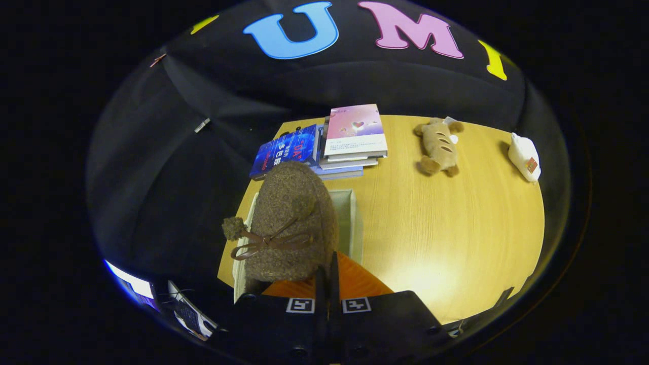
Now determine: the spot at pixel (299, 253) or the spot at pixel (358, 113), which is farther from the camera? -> The farther one is the spot at pixel (358, 113).
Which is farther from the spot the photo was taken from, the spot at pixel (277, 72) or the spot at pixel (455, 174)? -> The spot at pixel (277, 72) sits farther back.
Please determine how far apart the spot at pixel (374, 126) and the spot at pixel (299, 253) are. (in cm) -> 43.3 cm or so.
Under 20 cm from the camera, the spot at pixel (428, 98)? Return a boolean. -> false
